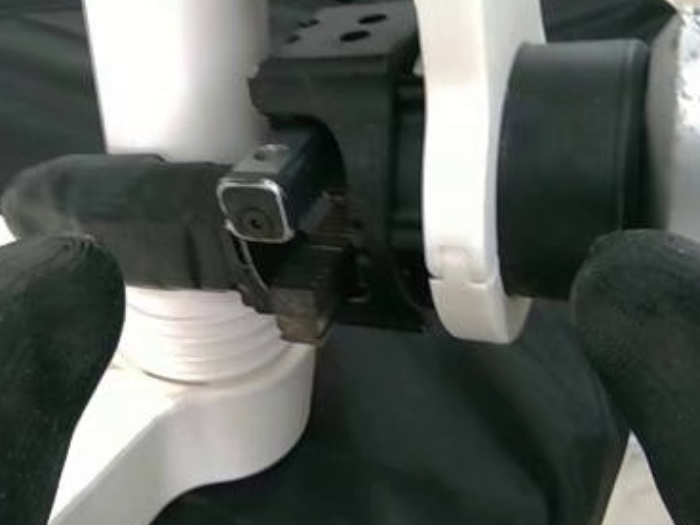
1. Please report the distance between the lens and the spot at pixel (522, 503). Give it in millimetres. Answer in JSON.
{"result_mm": 227}
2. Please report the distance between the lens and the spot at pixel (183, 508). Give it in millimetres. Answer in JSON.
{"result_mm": 224}
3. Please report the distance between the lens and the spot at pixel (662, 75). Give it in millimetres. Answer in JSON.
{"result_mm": 112}
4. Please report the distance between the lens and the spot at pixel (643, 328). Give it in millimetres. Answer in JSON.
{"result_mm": 88}
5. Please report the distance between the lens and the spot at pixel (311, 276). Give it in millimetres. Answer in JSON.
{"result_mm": 131}
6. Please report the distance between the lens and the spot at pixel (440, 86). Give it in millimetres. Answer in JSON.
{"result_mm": 120}
